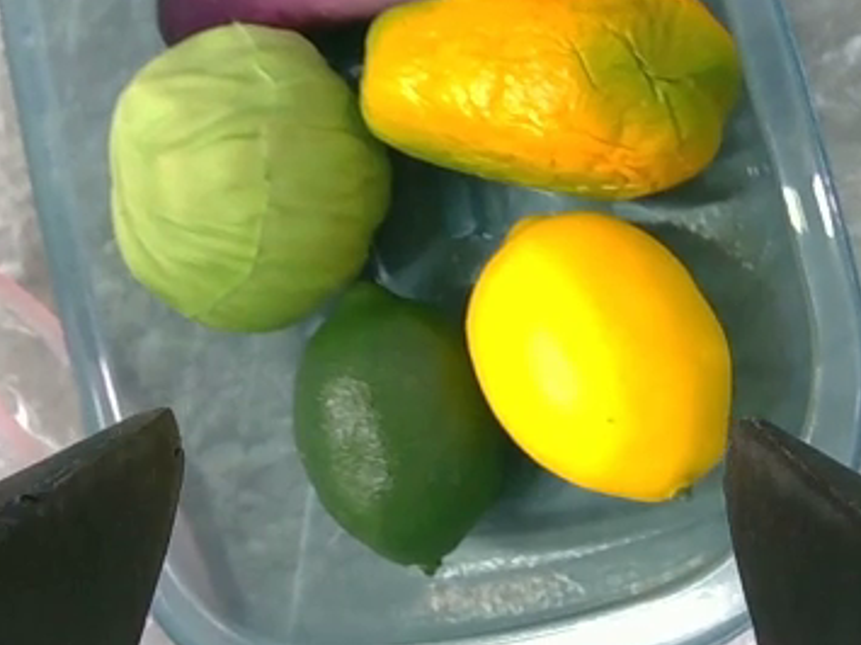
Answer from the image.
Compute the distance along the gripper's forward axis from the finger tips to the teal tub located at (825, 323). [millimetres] 47 mm
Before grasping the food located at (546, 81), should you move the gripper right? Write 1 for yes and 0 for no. 1
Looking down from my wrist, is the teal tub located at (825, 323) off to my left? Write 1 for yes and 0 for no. 0
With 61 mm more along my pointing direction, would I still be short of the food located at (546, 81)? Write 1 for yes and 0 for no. 1
